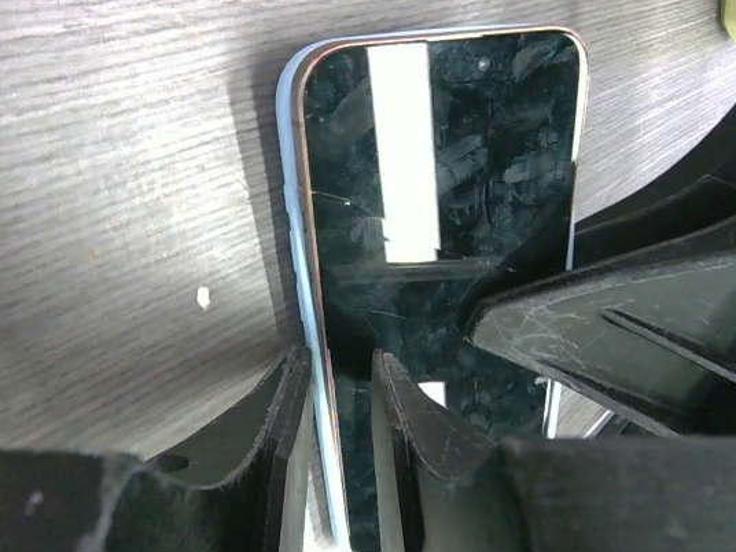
Query: Assess if point 393,227 is at a larger distance from the camera than point 412,533. Write 1 for yes and 0 for no.
Result: 1
Query: How far back from the lens is the screen at 448,170? No need to be exact.
Result: ~139 mm
Query: I need to know which of point 591,128 and point 576,370 is farther from the camera.
Result: point 591,128
Query: Is point 114,309 in excess of 240 mm from the lens? Write 1 for yes and 0 for no.
Result: 0
Query: What depth does the camera see point 220,335 at? No need to be exact.
Result: ~136 mm
Query: What is the distance between the camera and point 363,234? No need to be exact.
Result: ~138 mm
